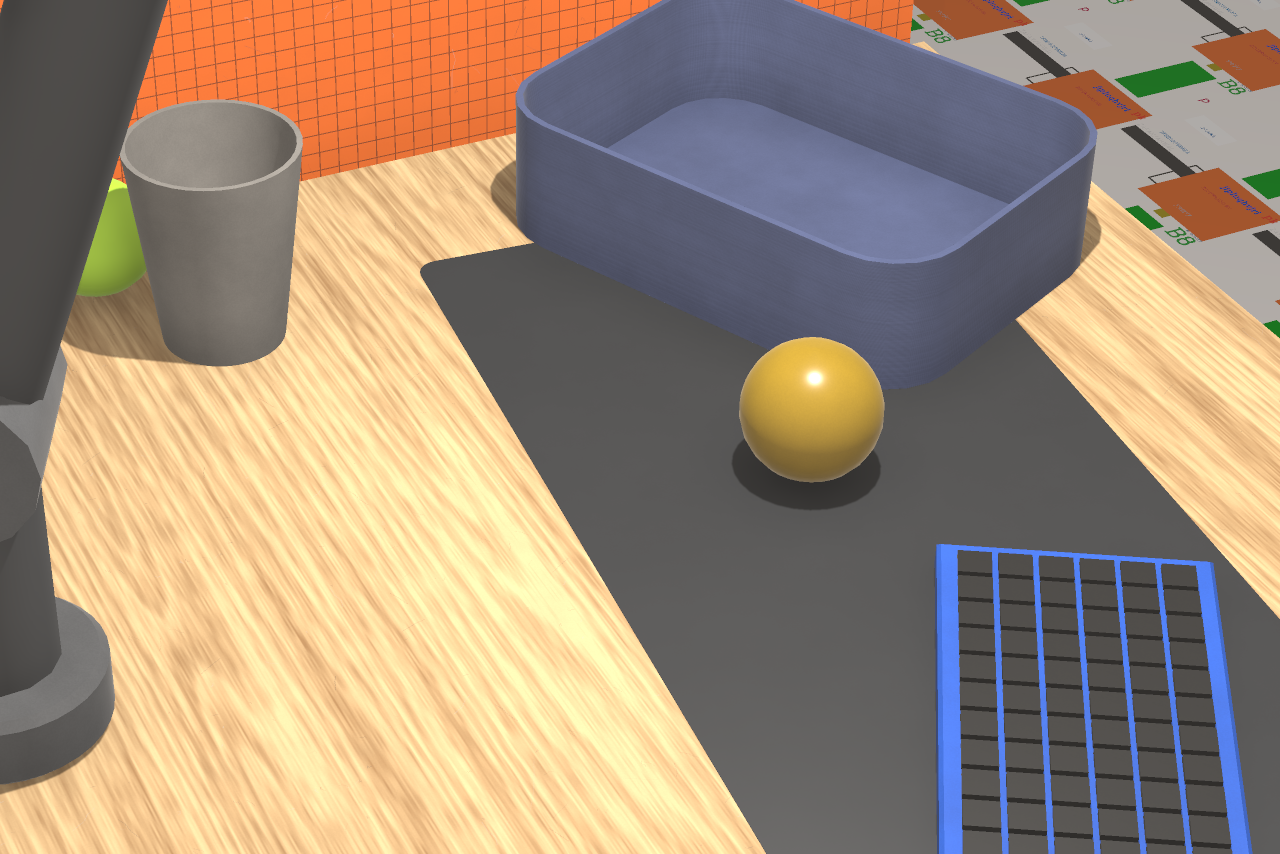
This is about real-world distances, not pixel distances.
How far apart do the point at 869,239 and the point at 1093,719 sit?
421mm

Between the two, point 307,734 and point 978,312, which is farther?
point 978,312

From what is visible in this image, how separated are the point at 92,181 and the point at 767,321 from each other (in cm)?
50.0

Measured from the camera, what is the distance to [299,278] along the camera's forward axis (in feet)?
5.129

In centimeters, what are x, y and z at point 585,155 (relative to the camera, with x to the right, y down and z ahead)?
(-2.9, -14.5, 153.9)

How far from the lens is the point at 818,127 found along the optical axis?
1.704 m

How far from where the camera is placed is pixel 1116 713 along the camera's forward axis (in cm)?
126.2

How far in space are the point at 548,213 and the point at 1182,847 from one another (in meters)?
0.554

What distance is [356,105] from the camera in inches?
66.03

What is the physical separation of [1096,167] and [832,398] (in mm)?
1837

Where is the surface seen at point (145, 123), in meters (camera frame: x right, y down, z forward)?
(-0.252, -0.155, 1.472)

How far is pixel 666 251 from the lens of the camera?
5.029ft

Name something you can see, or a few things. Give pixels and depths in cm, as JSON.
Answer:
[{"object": "cup", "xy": [220, 231], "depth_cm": 143.4}]

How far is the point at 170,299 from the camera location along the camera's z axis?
1.472m

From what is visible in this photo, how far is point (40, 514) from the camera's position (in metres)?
1.201

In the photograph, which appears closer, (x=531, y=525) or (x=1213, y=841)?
(x=1213, y=841)

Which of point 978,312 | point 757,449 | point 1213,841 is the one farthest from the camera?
point 978,312

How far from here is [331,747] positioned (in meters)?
1.258
